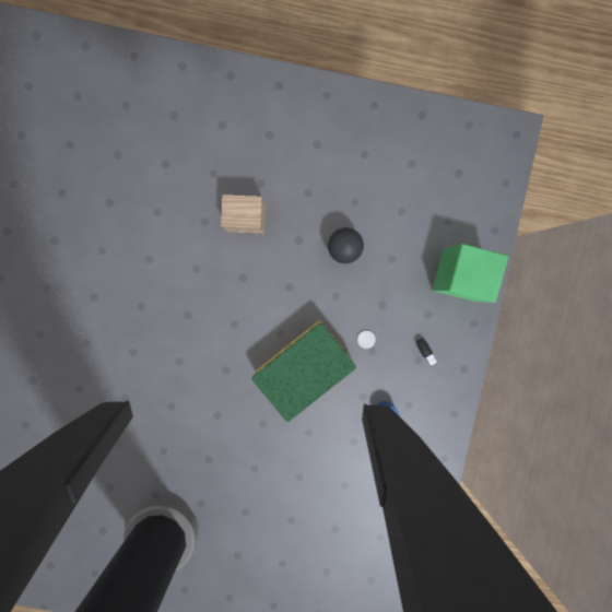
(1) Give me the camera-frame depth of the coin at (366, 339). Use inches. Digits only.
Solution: 16.8
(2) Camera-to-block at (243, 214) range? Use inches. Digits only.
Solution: 15.0
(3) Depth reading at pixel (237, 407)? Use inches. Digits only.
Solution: 17.1
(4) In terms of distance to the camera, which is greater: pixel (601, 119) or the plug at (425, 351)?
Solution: pixel (601, 119)
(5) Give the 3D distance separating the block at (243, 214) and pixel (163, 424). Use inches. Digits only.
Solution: 11.2
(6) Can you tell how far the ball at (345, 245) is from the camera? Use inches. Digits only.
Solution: 15.0
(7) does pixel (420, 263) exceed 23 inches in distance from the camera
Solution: No.
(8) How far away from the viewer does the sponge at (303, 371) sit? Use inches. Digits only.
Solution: 15.6
